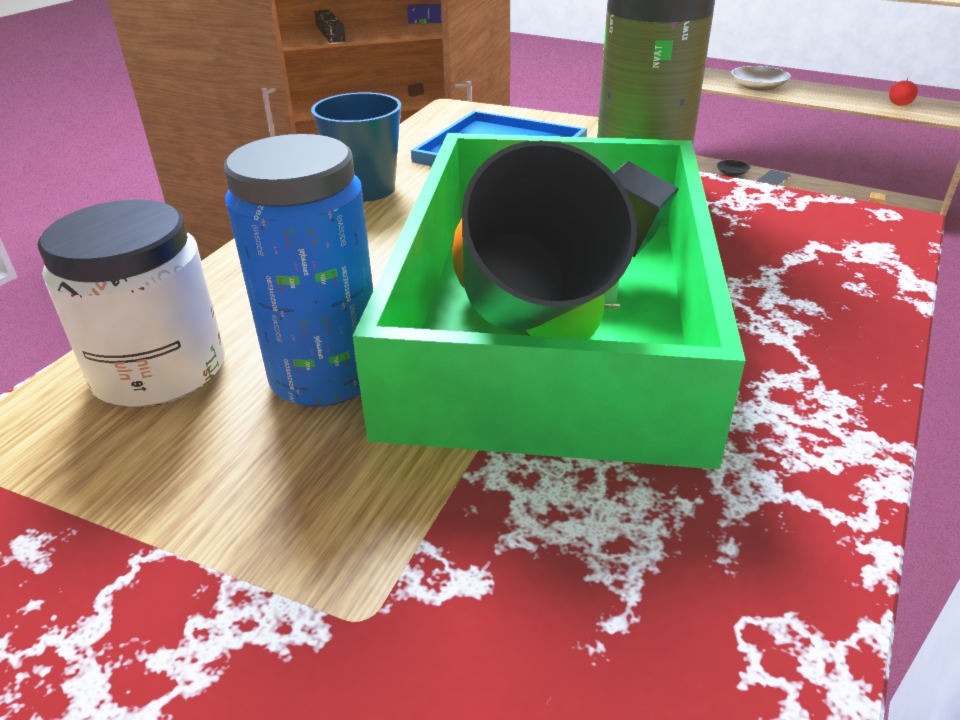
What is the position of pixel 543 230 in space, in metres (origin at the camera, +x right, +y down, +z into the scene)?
(0.038, -0.078, 0.461)

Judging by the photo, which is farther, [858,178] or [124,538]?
[858,178]

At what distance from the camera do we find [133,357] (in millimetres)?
444

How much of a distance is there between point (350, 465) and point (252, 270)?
0.121 meters

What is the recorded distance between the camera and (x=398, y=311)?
1.498 feet

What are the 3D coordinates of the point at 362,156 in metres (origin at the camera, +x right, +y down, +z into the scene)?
(-0.104, -0.181, 0.676)

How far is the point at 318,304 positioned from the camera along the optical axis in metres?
0.421

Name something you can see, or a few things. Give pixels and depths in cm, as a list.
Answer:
- cup (365, 136): 66.3 cm

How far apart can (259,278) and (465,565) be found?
0.189 metres

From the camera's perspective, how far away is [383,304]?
424 mm

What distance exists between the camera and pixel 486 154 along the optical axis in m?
0.634

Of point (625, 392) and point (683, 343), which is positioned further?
point (683, 343)

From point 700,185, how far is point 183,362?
1.215 feet

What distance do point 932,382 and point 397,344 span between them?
5.046 feet

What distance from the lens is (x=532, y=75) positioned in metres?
3.363

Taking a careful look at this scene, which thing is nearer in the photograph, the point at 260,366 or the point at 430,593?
the point at 430,593

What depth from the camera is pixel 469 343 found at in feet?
1.287

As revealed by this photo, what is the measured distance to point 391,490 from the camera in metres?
0.412
